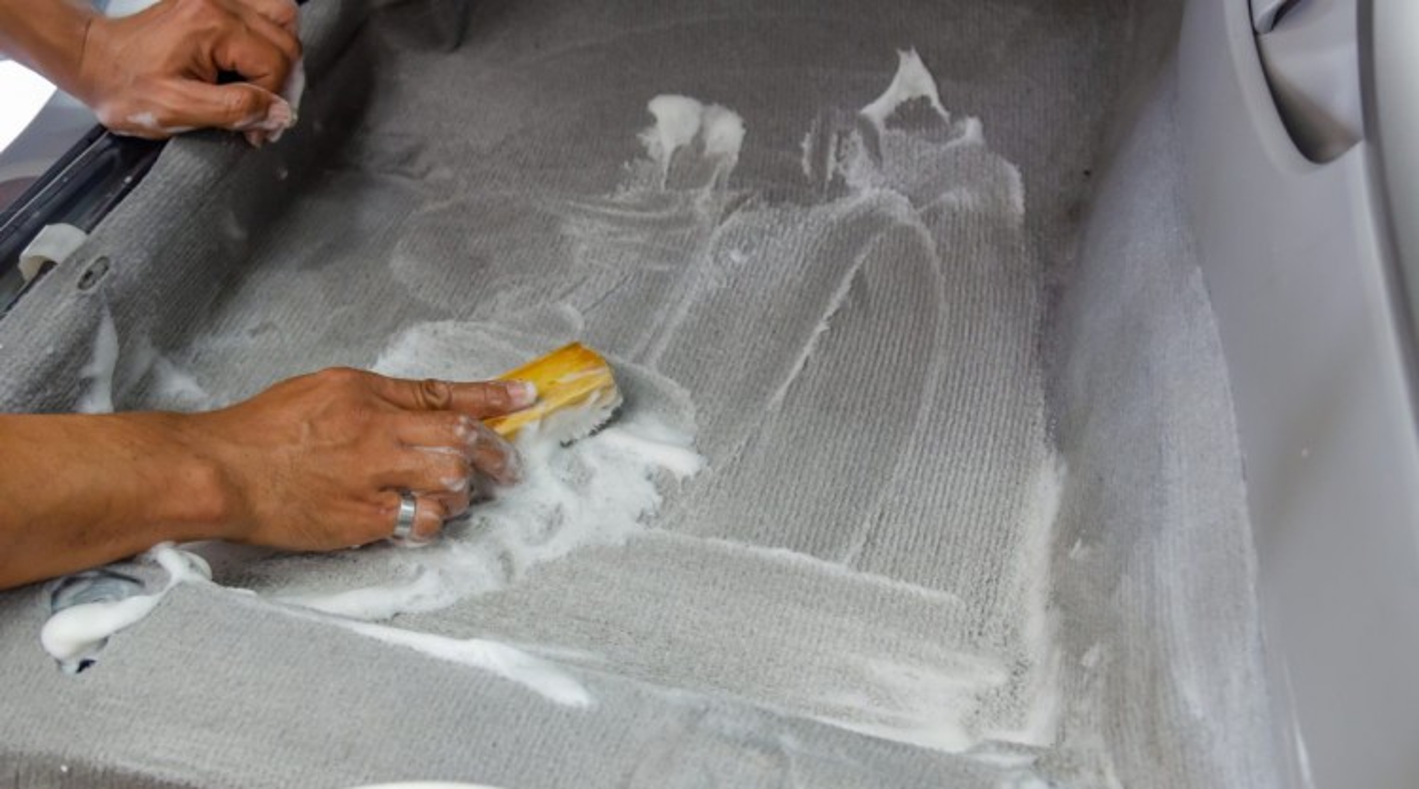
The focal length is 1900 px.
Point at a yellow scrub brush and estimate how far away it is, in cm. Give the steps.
Position in the image: (562, 396)
Opposite edges: (492, 428), (610, 373)
Size in pixels = sqrt((610 - 492)^2 + (428 - 373)^2) = 130 px
True size: about 7.0 cm
Depth = focal length * true size / size in pixels = 1900 * 7.0 / 130 = 102.3 cm
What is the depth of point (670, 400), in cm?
107.9
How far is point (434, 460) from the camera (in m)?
0.958
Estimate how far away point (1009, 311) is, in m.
1.135
